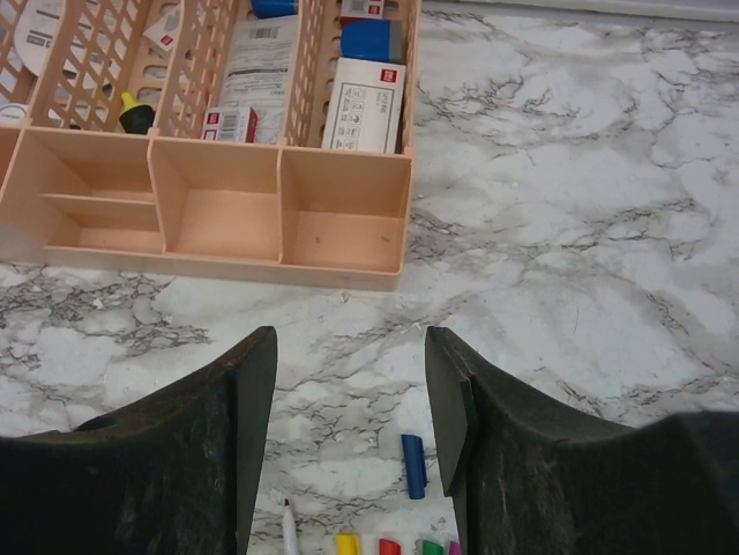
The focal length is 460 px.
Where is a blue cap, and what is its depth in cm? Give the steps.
Position in the image: (413, 457)
Edges: (411, 435), (419, 498)
Apparent size = √((419 − 411)² + (498 − 435)²) = 64 px
Real size ≈ 4.0 cm
Depth = focal length × real size ÷ apparent size = 460 × 4.0 ÷ 64 = 28.8 cm
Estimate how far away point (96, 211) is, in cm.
31.2
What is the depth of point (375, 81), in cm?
35.4
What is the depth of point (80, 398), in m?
0.317
